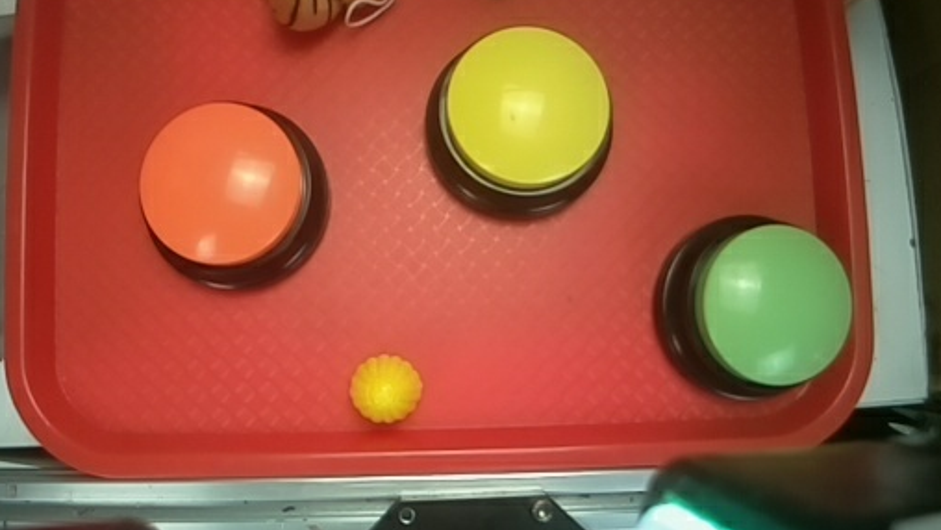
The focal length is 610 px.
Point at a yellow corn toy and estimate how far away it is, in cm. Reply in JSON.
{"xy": [386, 388], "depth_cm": 26.3}
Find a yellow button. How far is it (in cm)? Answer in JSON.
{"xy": [526, 112], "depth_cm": 25.1}
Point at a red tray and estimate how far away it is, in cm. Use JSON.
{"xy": [601, 345], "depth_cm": 28.3}
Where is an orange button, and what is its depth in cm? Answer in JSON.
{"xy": [225, 186], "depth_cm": 24.9}
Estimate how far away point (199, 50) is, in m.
0.284
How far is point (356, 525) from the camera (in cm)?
27.9
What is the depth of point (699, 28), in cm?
28.8
